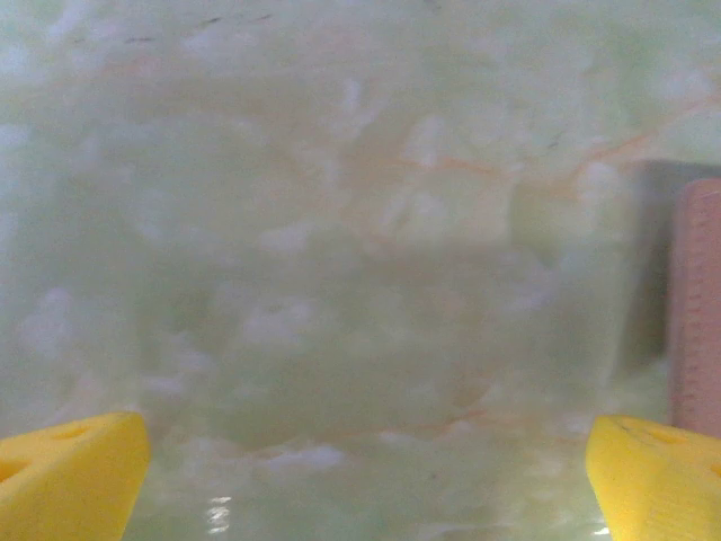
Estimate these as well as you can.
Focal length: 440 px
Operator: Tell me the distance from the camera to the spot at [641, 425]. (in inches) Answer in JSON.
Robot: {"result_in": 3.3}
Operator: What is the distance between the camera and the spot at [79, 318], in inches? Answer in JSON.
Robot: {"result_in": 3.8}
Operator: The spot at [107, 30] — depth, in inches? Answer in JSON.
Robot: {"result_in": 3.9}
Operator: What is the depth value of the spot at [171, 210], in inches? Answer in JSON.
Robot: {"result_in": 3.9}
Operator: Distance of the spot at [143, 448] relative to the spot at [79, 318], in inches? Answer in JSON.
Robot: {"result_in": 1.3}
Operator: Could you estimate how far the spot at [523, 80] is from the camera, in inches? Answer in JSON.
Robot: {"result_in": 4.0}
